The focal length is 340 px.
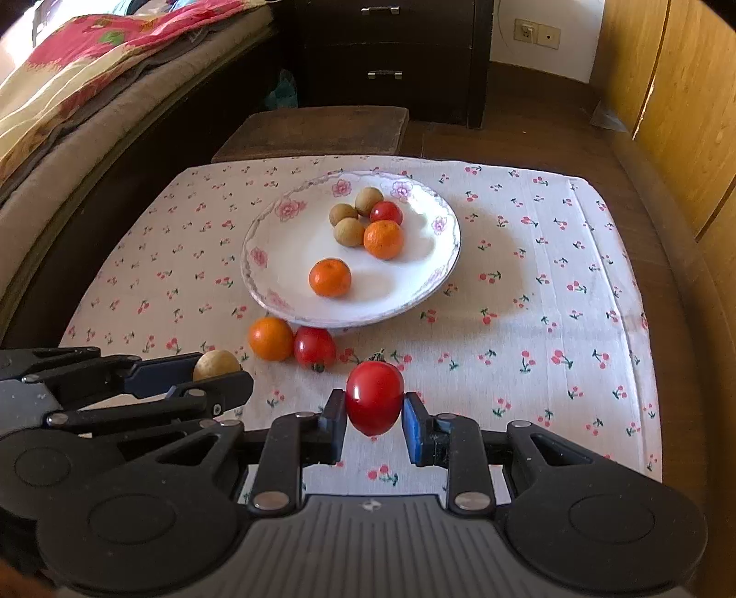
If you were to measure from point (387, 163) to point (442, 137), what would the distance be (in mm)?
591

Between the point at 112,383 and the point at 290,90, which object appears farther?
the point at 290,90

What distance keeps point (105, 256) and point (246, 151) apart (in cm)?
25.1

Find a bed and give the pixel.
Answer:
(92, 92)

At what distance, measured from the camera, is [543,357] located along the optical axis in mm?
234

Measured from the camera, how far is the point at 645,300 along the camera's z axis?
1.816ft

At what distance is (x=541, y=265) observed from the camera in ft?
0.92

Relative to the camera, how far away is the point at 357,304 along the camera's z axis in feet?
0.88

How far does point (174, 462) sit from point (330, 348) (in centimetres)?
16.9

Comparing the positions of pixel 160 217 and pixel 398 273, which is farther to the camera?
pixel 160 217

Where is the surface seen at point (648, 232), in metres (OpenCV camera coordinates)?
(0.706, -0.220, 0.638)

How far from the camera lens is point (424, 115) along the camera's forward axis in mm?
850

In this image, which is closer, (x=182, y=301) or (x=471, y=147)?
(x=182, y=301)

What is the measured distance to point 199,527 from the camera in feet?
0.15

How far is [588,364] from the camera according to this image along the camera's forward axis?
0.23 meters

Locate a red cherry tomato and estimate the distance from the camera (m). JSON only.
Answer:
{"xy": [374, 398], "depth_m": 0.136}

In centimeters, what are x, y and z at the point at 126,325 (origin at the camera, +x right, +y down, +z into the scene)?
(-24.4, 0.6, 27.8)

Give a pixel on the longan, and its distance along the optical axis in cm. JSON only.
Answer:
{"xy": [216, 364], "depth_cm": 16.6}

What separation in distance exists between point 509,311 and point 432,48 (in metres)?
0.80

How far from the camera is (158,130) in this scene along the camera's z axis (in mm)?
405
